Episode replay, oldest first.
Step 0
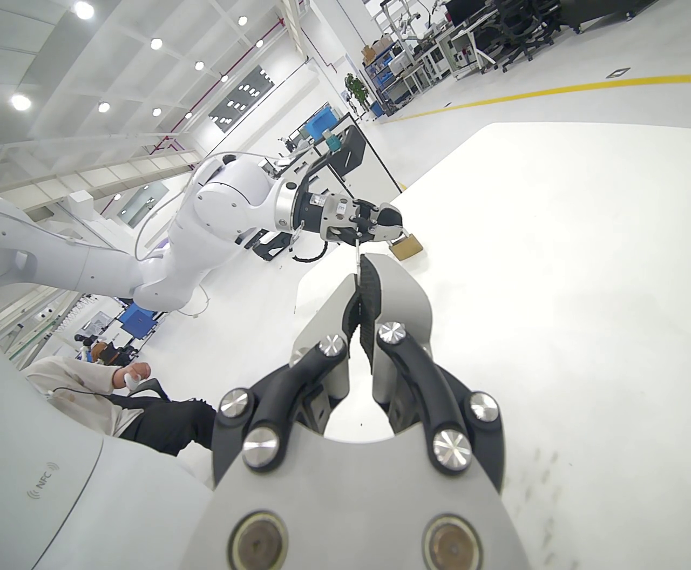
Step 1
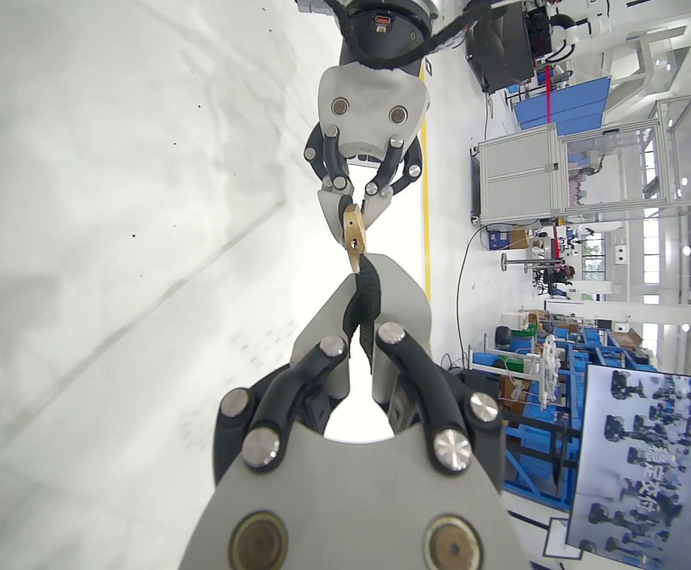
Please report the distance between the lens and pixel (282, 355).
Roughly 11 inches.
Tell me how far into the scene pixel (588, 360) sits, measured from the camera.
Roughly 151 inches.
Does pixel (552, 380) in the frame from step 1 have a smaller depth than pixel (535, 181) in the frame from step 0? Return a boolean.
False
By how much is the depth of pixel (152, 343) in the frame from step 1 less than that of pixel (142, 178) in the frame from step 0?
197 inches.
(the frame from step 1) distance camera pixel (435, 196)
Roughly 87 inches.
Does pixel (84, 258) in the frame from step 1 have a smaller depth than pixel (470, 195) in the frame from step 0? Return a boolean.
True
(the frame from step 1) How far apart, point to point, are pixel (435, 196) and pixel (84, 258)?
Roughly 92 inches.
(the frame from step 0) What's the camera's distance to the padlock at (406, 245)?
Roughly 16 inches.
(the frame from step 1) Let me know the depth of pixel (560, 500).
Roughly 77 inches.
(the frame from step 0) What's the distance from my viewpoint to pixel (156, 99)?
Roughly 186 inches.
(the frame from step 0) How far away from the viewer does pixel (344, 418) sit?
Roughly 11 inches.
